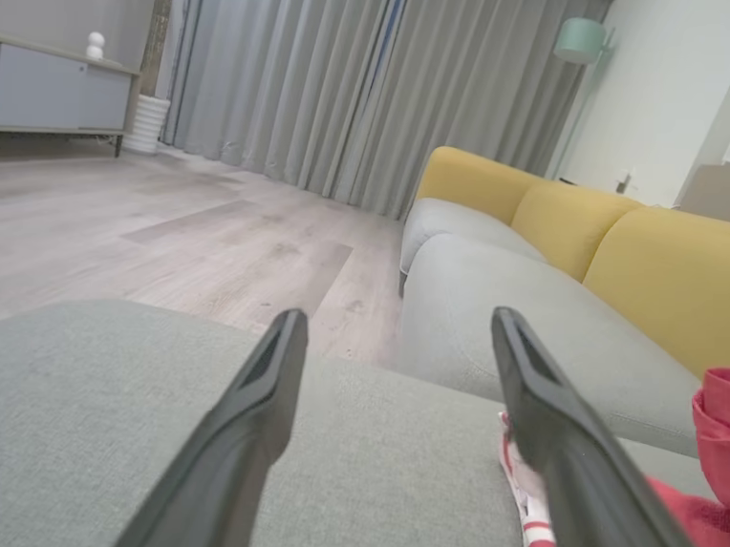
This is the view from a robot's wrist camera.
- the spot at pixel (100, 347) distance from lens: 14.9 inches
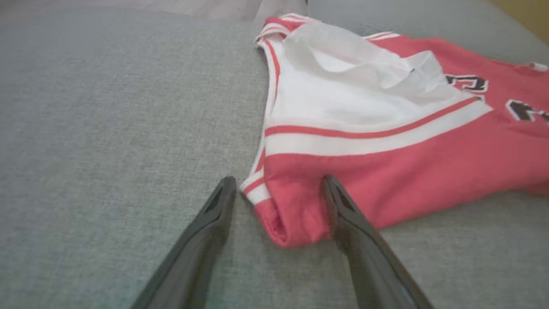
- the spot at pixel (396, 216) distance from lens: 3.9 inches
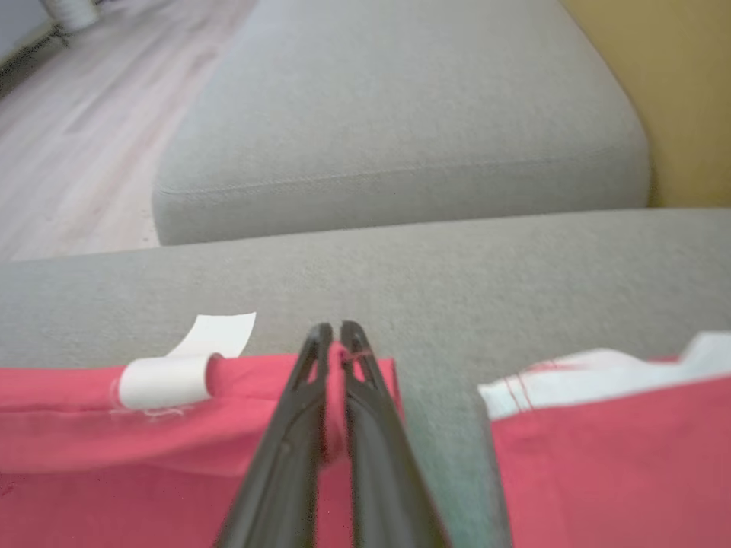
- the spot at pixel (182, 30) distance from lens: 78.2 inches
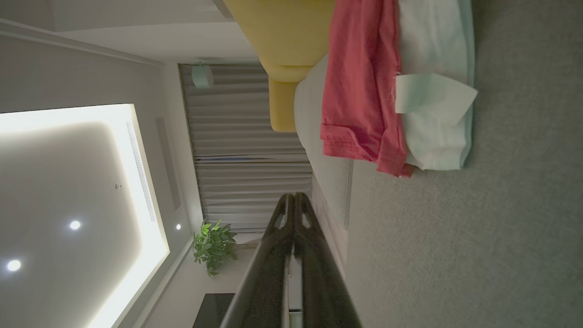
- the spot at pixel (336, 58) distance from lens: 8.8 inches
